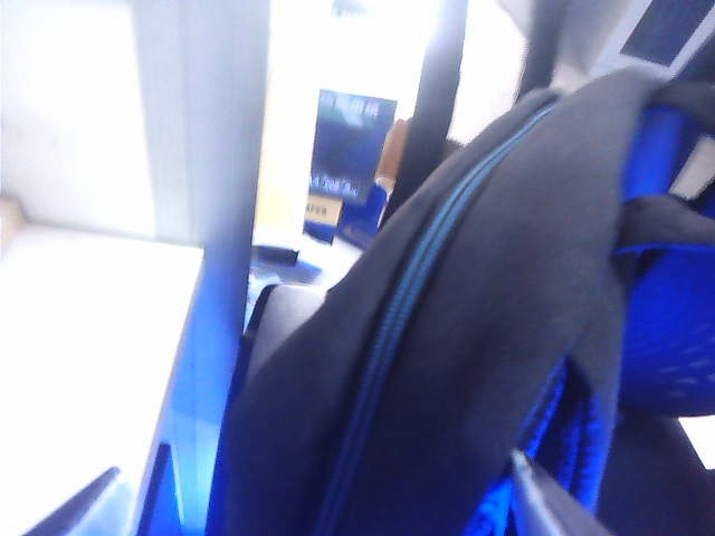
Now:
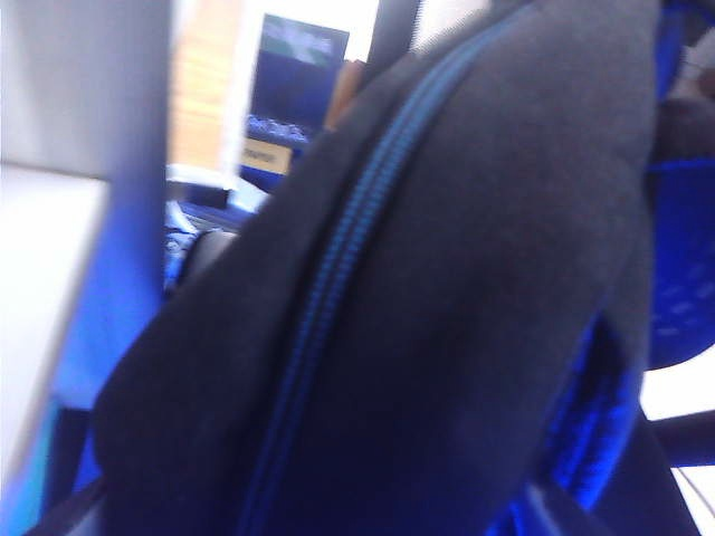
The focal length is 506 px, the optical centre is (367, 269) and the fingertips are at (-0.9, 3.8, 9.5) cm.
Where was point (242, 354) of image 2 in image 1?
[329, 386]
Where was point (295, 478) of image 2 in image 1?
[368, 471]
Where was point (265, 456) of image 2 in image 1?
[347, 454]
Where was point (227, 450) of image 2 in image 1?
[321, 450]
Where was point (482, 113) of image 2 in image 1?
[491, 219]
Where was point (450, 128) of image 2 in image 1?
[468, 233]
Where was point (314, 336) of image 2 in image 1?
[377, 375]
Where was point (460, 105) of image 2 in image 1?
[477, 214]
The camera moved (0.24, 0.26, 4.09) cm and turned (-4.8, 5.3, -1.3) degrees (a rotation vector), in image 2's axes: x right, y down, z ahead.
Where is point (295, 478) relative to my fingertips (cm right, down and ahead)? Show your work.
Match in image 1: (368, 471)
Lens distortion: small
Corrected for the turn = (368, 471) rotated by (4.8, -5.3, 1.3) degrees = (318, 424)
Shift in y = 424 - 478 = -54 px
Pixels from centre = 424 - 269 = 155 px
Depth = (focal length × move down - pixels from centre × move ahead) / shift = (506 × 0.26 - 155 × 4.09) / (-54) = (131.56 - 633.95) / (-54) = -502.39 / (-54) = 9.3 cm
Right of the camera = (x - centre x) × depth / focal length = (295 - 367) × 9.3 / 506 = -1.3 cm
Down from the camera = (y - centre y) × depth / focal length = (478 - 269) × 9.3 / 506 = 3.8 cm
Offset = (right, down, depth) - fingertips = (-1.3, 3.8, 9.3) - (-0.9, 3.8, 9.5) = (-0.4, 0.0, -0.2) cm
Would closing now pinch that exact spot? yes
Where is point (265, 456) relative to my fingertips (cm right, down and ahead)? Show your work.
Match in image 1: (347, 454)
Lens distortion: small
Corrected for the turn = (347, 454) rotated by (4.8, -5.3, 1.3) degrees = (297, 408)
Shift in y = 408 - 456 = -48 px
Pixels from centre = 408 - 269 = 139 px
Depth = (focal length × move down - pixels from centre × move ahead) / shift = (506 × 0.26 - 139 × 4.09) / (-48) = (131.56 - 568.51) / (-48) = -436.95 / (-48) = 9.1 cm
Right of the camera = (x - centre x) × depth / focal length = (265 - 367) × 9.1 / 506 = -1.8 cm
Down from the camera = (y - centre y) × depth / focal length = (456 - 269) × 9.1 / 506 = 3.4 cm
Offset = (right, down, depth) - fingertips = (-1.8, 3.4, 9.1) - (-0.9, 3.8, 9.5) = (-0.9, -0.4, -0.4) cm
Would closing now pinch that exact spot? yes
